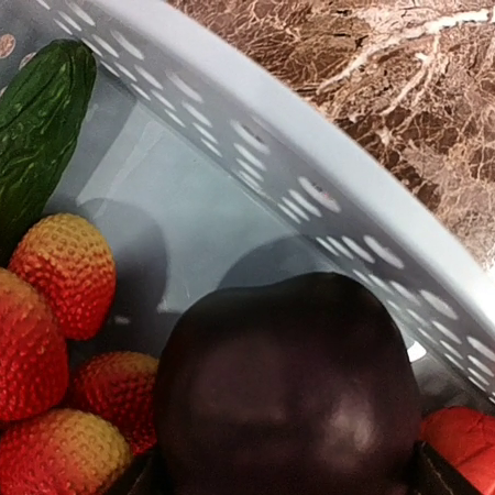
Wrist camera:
**If the arm must stay on the far side of the eggplant at pixel [287, 413] from the green cucumber at pixel [21, 149], which side of the eggplant at pixel [287, 413] should it be on, right or left?**
Right.

**A vertical line starts at the photo's centre and slides sideways. To cross the green cucumber at pixel [21, 149] before reaching a side edge, which way should it slide, right or left?**
Left.

**To drag a selection box from the center of the green cucumber at pixel [21, 149] to the center of the eggplant at pixel [287, 413] in top-origin pixel coordinates, would the y displacement be negative or positive?**
Positive.

